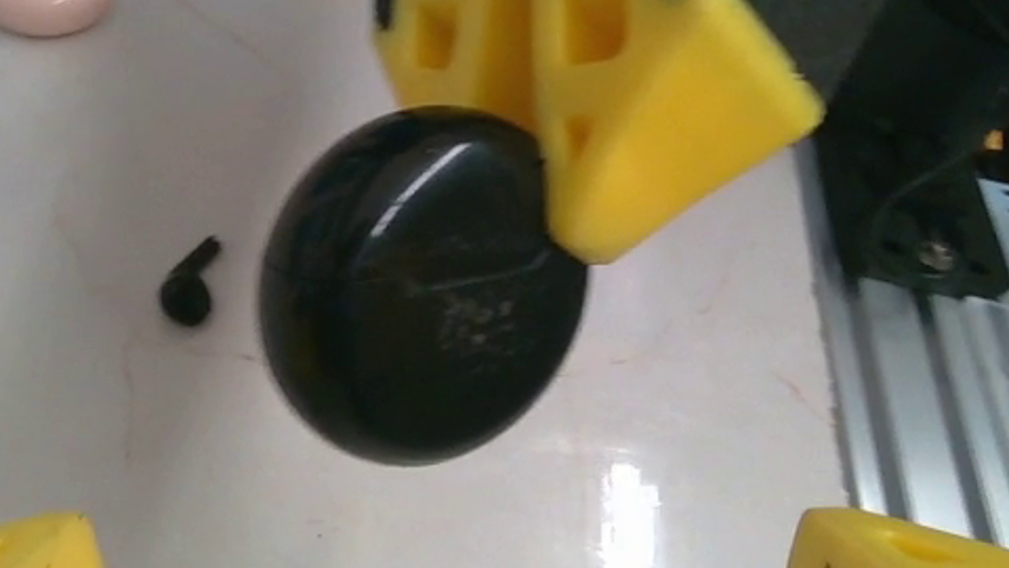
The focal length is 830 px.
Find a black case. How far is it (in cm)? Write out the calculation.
Location: (423, 291)
Edges: (353, 133), (480, 444)
Apparent size = √((480 - 353)² + (444 - 133)²) = 336 px
Real size ≈ 4.3 cm
Depth = focal length · real size / apparent size = 830 · 4.3 / 336 = 10.6 cm
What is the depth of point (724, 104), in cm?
10.1
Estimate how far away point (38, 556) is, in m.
0.080
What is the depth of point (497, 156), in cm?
10.2
